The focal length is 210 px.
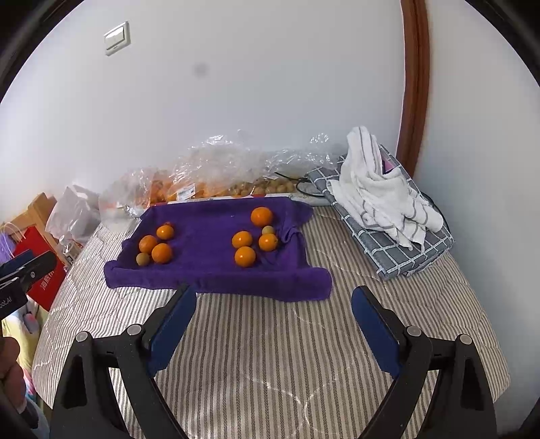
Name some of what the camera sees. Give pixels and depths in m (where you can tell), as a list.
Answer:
- striped mattress (270, 355): 0.221 m
- purple towel (209, 270)

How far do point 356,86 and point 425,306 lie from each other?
21.43 inches

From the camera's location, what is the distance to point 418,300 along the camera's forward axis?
253mm

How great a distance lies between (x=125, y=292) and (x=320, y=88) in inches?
25.16

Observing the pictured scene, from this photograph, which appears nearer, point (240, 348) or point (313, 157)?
point (240, 348)

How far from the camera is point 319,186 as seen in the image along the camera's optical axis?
43.3 centimetres

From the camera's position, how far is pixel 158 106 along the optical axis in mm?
435

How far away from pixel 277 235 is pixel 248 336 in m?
0.188

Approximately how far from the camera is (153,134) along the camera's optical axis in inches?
18.95

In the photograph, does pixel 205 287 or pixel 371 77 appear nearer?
pixel 205 287

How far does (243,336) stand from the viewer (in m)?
0.243

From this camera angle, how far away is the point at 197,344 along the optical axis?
0.231 m

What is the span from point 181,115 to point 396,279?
0.619 metres

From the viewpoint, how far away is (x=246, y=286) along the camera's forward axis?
28.6cm

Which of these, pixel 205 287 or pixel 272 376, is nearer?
pixel 272 376

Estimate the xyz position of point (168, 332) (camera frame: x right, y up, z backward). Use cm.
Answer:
(-4.5, -4.4, -7.3)

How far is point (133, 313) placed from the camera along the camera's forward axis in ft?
0.858

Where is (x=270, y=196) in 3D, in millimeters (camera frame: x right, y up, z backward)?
(-6, 73, -458)
